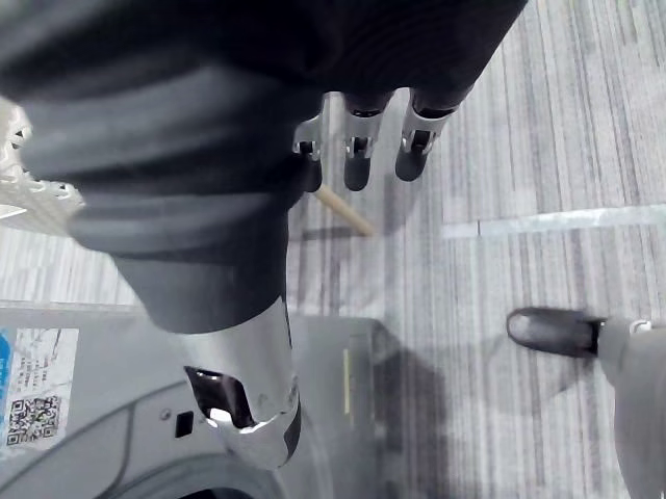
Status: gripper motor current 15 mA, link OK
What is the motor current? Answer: The gripper motor current is 15 mA.
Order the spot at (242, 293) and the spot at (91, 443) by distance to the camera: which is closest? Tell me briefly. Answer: The spot at (242, 293) is closest.
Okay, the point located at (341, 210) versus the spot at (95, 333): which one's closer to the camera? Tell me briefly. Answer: Looks like the spot at (95, 333).
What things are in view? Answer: Robot fingers, grey machine, label, striped floor
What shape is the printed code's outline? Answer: Square
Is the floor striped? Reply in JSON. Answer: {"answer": "yes"}
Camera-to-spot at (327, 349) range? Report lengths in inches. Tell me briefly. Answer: That's 17.1 inches.
